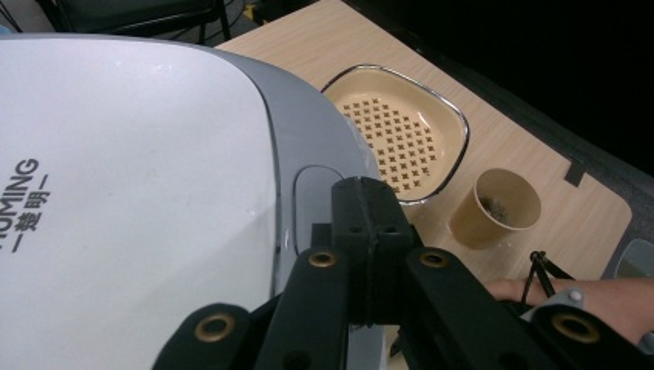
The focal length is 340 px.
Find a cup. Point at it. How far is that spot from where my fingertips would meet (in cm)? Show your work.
Where the fingertips would meet: at (355, 207), depth: about 11.4 cm
Cup: at (480, 218), depth: about 34.1 cm
Forward = object depth - fingertip depth = 34.1 - 11.4 = 22.7 cm
Right of the fingertips: about 14.7 cm
Down from the fingertips: about 2.6 cm
Distance = sqrt(forward^2 + right^2 + down^2) = sqrt(22.7^2 + 14.7^2 + 2.6^2) = 27.2 cm
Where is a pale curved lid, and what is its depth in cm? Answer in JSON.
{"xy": [142, 235], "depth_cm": 10.4}
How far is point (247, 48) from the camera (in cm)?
52.5
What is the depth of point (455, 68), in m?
1.428
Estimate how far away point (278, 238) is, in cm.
11.1
